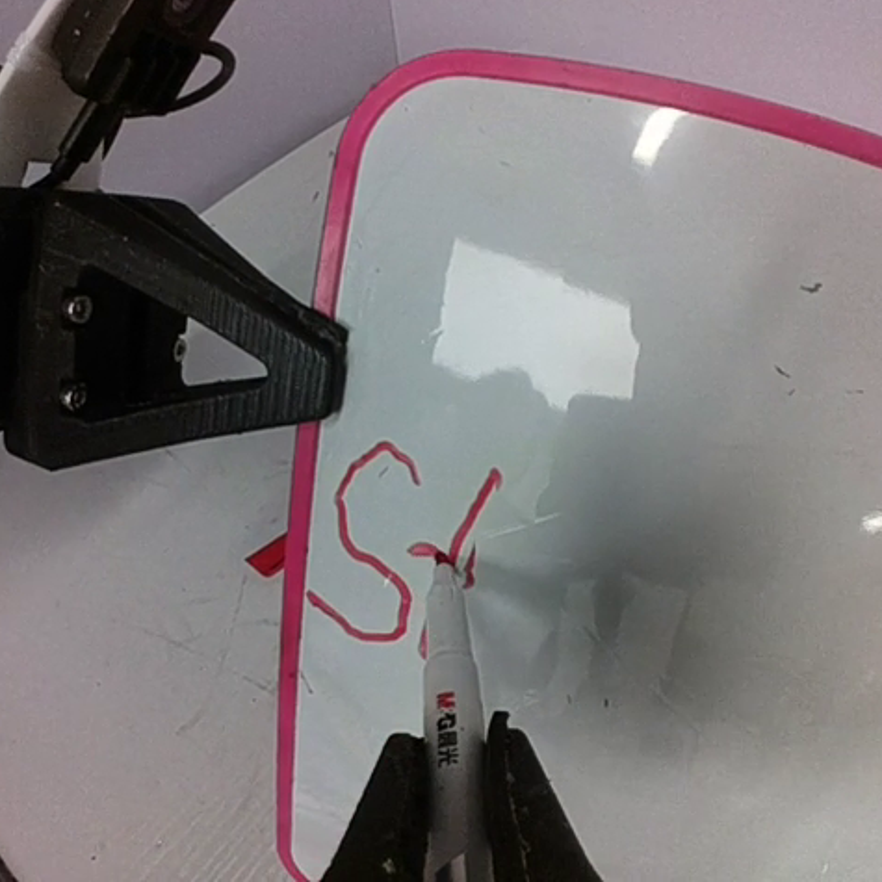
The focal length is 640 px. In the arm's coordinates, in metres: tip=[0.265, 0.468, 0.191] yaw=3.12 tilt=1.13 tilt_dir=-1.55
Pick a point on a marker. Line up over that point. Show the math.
Marker: pixel (452, 669)
Where the gripper would land: (496, 821)
Offset right in the picture ≈ -0.001 m
Offset up in the picture ≈ 0.013 m
Picture right, in the arm's axes = (cos(yaw), sin(yaw)) = (cos(3.12), sin(3.12)) = (-1.000, 0.022)
Picture up, in the arm's axes = (-sin(yaw), cos(yaw)) = (-0.022, -1.000)
Move = offset right * picture right + offset up * picture up = -0.001 * (-1.000, 0.022) + 0.013 * (-0.022, -1.000) = (0.001, -0.013) m
Target = tip + move = (0.265, 0.468) + (0.001, -0.013) = (0.266, 0.455) m
Distance to move = sqrt(0.001^2 + (-0.013)^2) = 0.013 m
Lined up to begin with (within 0.02 m)? 0.013 < 0.02, so yes
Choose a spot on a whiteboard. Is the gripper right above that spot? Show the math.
Whiteboard: pixel (764, 363)
Where the gripper would land: (496, 821)
Offset right in the picture ≈ 0.061 m
Offset up in the picture ≈ 0.063 m
Picture right, in the arm's axes = (cos(yaw), sin(yaw)) = (cos(3.12), sin(3.12)) = (-1.000, 0.022)
Picture up, in the arm's axes = (-sin(yaw), cos(yaw)) = (-0.022, -1.000)
Move = offset right * picture right + offset up * picture up = 0.061 * (-1.000, 0.022) + 0.063 * (-0.022, -1.000) = (-0.062, -0.062) m
Target = tip + move = (0.265, 0.468) + (-0.062, -0.062) = (0.203, 0.406) m
Distance to move = sqrt((-0.062)^2 + (-0.062)^2) = 0.088 m
Lined up (within 0.02 m)? 0.088 >= 0.02, so no
